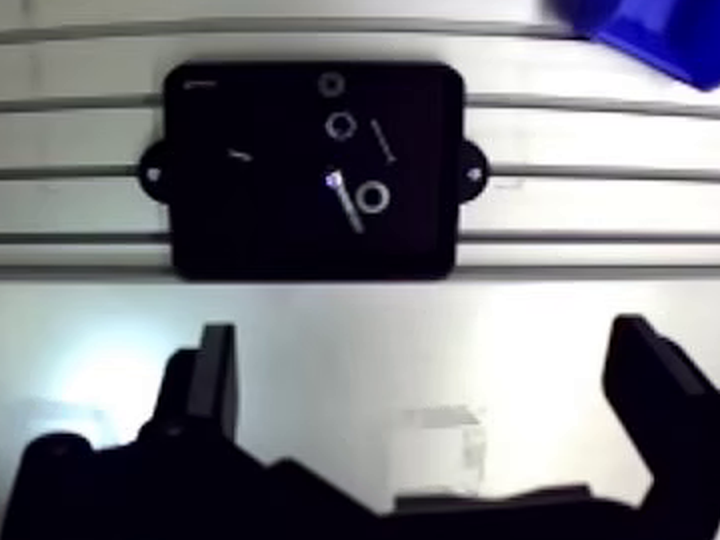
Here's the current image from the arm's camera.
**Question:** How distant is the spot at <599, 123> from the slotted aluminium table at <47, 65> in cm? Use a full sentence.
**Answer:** The 3D distance between the slotted aluminium table at <47, 65> and the spot at <599, 123> comes to 39.3 cm.

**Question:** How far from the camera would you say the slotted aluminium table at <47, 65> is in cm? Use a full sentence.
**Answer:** The camera is separated from the slotted aluminium table at <47, 65> by 48.5 cm.

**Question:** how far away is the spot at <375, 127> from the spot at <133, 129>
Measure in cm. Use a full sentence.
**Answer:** The distance of the spot at <133, 129> from the spot at <375, 127> is about 16.7 cm.

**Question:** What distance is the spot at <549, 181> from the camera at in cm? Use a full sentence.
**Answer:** The image puts the spot at <549, 181> at a depth of 54.5 cm.

